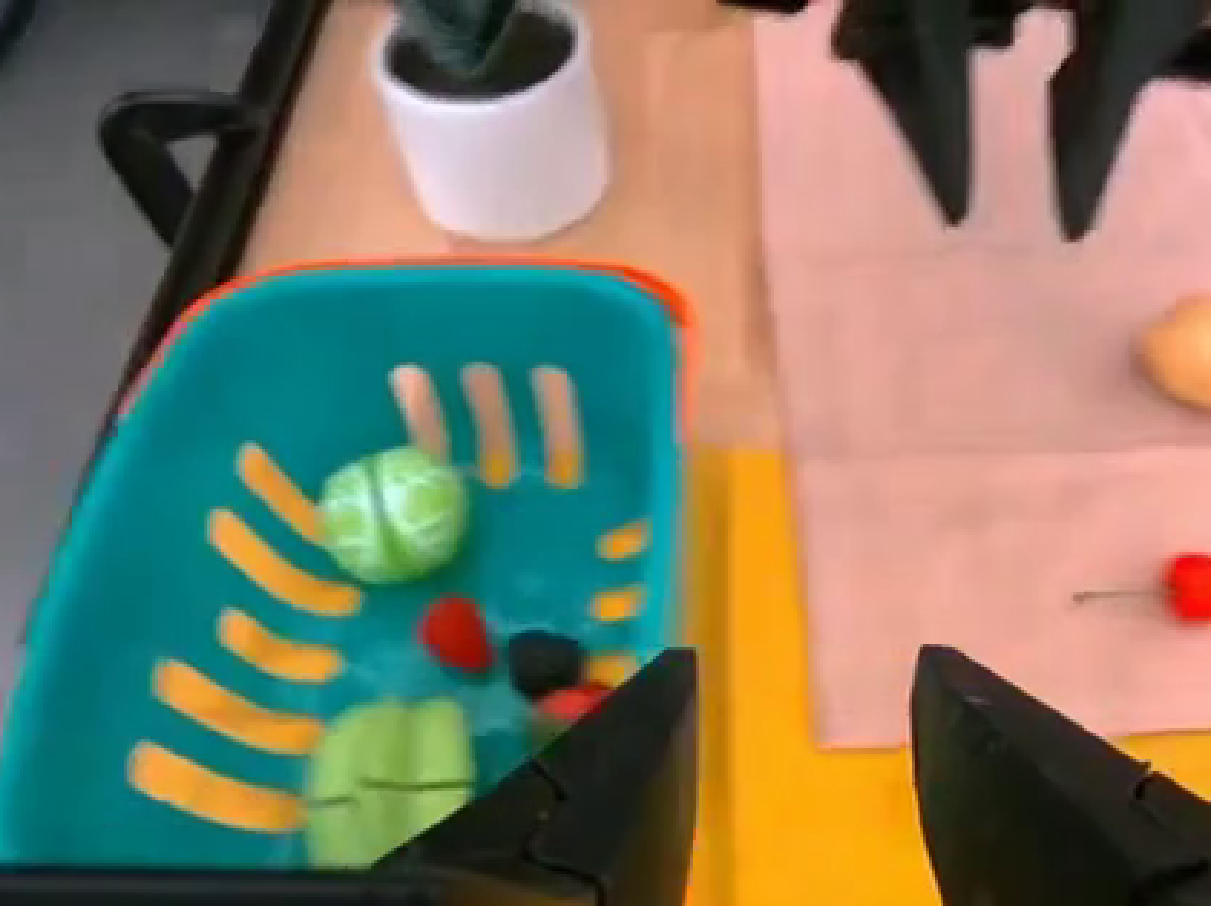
<question>Reading the photo row by row from the top, which of the small dark bumpy fruit near (547, 657) or the green cabbage-like toy near (392, 499) would you reach first?</question>
<answer>the green cabbage-like toy</answer>
<question>Suppose the left side of the image were blacked out. Would the green cabbage-like toy near (392, 499) be hidden?</question>
<answer>yes</answer>
